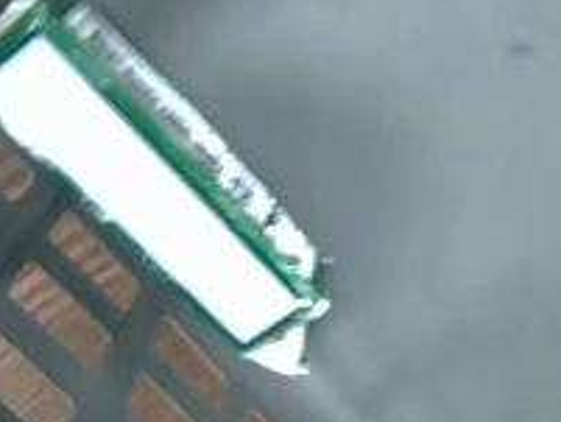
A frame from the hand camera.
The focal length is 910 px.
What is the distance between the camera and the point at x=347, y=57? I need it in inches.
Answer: 9.2
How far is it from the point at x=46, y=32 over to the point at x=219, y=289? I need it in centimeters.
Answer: 6.8
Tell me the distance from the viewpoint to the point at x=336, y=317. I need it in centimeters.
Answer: 26.2
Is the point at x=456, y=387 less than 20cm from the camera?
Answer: No
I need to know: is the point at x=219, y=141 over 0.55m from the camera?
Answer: No
